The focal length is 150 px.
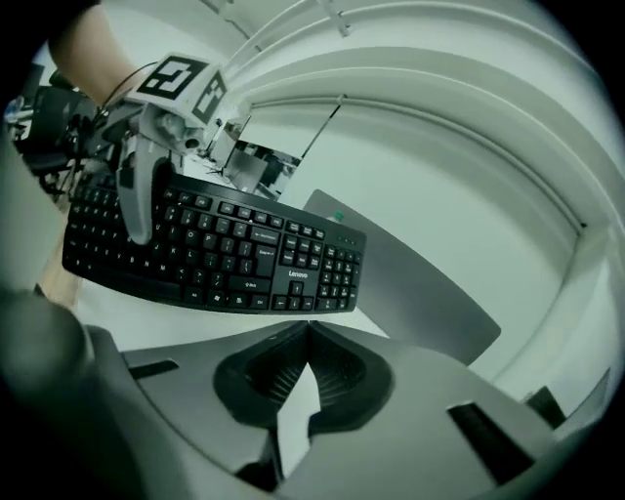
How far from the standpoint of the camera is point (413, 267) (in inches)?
14.41

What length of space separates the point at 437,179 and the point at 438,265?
0.402 meters

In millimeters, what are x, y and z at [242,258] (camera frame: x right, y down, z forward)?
(-77, 11, 152)

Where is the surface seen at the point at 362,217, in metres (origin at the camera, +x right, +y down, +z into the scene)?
(0.160, -0.101, 0.455)

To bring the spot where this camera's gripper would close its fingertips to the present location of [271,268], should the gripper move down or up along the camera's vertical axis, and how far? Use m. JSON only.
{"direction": "up", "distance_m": 0.030}

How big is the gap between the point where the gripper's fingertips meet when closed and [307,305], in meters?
0.084

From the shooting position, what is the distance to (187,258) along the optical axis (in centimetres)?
12.2

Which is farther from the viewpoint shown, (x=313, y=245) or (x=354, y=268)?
(x=354, y=268)

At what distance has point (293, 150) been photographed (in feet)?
3.481

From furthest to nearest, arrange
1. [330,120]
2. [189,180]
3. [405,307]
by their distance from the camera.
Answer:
[330,120] → [405,307] → [189,180]

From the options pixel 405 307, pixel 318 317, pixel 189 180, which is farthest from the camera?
pixel 405 307

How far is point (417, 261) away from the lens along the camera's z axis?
0.362 meters

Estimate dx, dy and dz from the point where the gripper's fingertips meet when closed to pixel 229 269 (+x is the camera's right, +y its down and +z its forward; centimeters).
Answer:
(-8.2, -3.1, 3.7)

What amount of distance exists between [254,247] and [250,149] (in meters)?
1.859

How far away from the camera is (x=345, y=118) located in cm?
82.4

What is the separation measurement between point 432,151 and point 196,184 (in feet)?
3.070

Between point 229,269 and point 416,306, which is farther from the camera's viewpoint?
point 416,306

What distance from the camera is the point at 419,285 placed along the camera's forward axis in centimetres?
35.4

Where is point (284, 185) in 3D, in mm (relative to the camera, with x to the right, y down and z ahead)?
(-217, -487, 1066)

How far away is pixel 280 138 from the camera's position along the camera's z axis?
1174 mm

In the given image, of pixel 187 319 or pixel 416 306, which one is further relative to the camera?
pixel 416 306

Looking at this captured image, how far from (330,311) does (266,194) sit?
1.188 m

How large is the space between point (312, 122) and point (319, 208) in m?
0.985

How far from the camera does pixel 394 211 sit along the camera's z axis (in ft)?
2.125

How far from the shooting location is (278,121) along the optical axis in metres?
1.234

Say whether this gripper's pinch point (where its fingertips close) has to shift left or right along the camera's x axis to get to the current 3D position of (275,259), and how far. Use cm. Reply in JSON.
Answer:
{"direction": "left", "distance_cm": 3.7}

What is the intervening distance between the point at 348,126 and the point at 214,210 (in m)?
1.085
